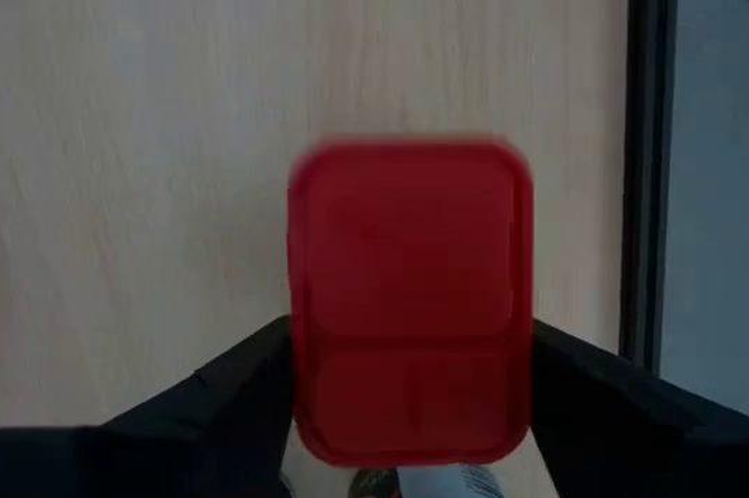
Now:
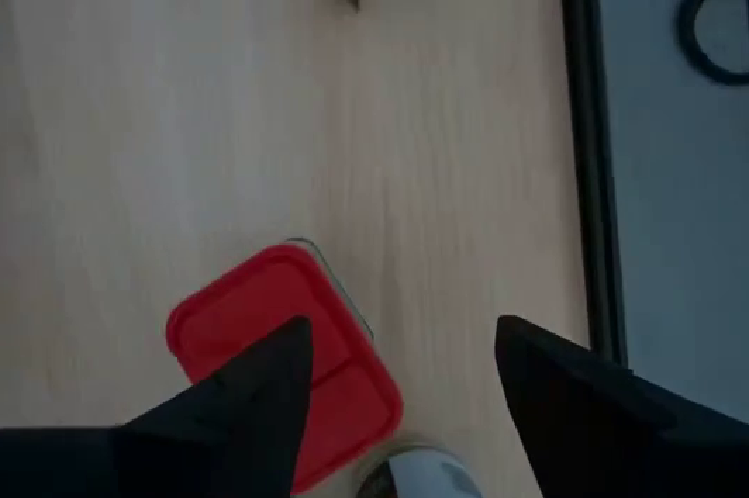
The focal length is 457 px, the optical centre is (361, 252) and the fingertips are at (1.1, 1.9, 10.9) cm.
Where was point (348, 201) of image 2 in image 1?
[354, 110]
